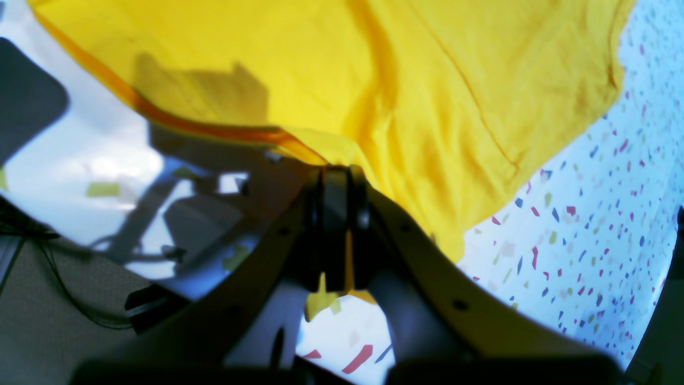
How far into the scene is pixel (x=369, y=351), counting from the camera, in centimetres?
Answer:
18.0 cm.
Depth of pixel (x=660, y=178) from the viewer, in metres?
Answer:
It's roughly 0.365 m from the lens.
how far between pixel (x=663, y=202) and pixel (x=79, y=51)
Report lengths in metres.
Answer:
0.597 m or so.
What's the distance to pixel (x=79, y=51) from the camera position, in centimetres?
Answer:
Pixel (x=79, y=51) sits about 9.5 cm away.
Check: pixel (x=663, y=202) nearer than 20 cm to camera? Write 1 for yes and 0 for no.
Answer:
0
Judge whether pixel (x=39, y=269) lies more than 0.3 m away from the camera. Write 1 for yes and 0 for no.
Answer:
1
